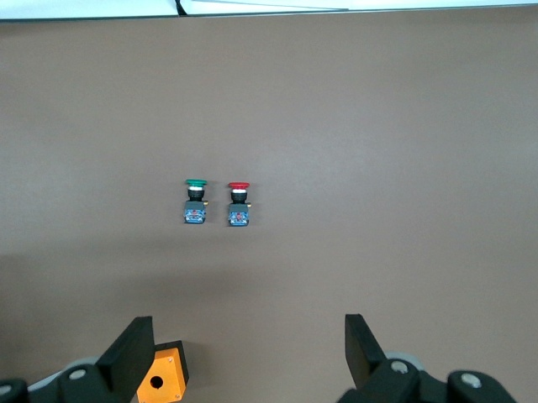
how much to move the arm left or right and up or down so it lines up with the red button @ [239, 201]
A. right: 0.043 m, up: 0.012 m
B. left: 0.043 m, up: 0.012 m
B
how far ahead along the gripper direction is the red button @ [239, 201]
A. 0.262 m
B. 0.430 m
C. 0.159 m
B
